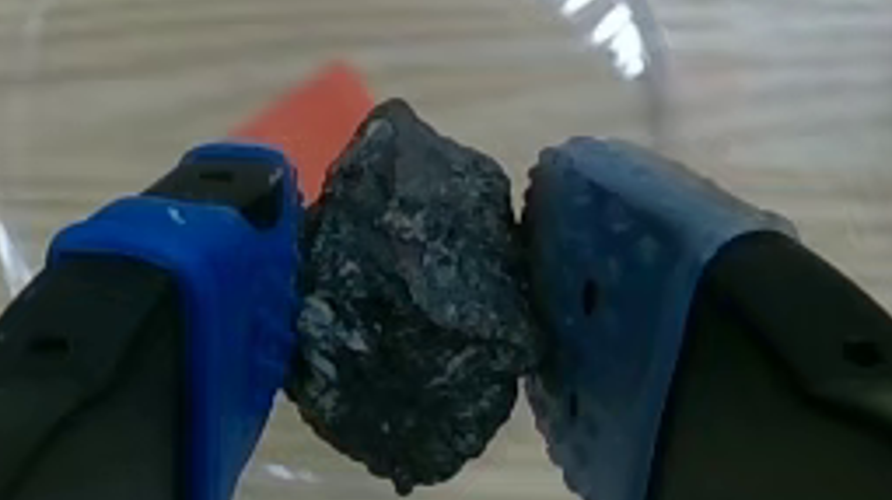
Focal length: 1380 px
| the dark grey mineral width, estimated | 27mm |
| the dark grey mineral observed depth | 136mm |
